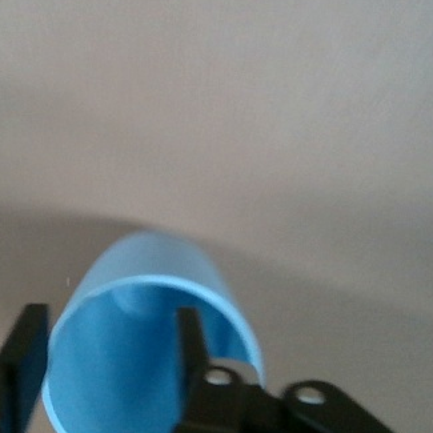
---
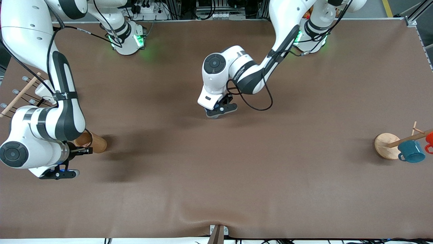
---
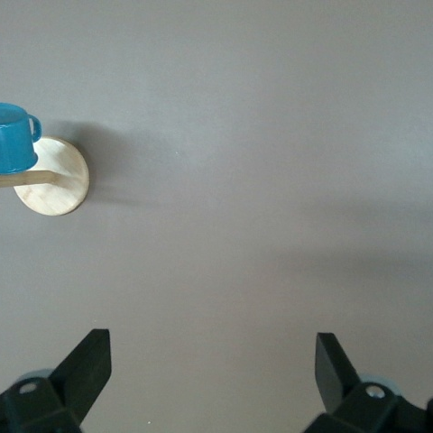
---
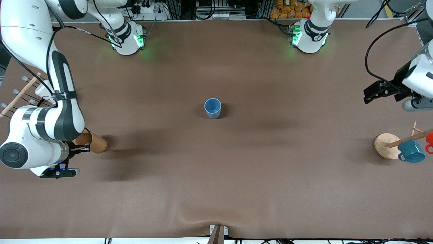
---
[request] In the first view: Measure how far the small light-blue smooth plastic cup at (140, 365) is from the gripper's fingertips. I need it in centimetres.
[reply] Roughly 8.8 cm
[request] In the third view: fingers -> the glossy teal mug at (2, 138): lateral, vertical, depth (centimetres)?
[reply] Left: 28.0 cm, up: 14.0 cm, forward: 27.9 cm
